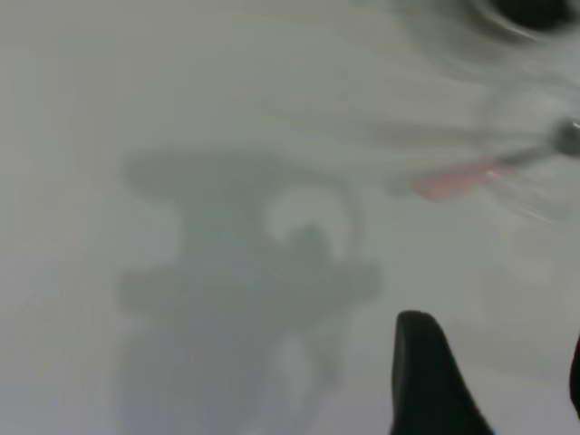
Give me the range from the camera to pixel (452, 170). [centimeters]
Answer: 36.2 centimeters
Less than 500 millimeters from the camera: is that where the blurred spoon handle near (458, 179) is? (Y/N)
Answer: Y
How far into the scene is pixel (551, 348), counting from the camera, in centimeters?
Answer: 37.0 centimeters
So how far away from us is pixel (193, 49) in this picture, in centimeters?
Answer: 34.6 centimeters
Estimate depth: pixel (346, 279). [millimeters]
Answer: 357 millimeters
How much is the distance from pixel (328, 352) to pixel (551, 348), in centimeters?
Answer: 14.8 centimeters
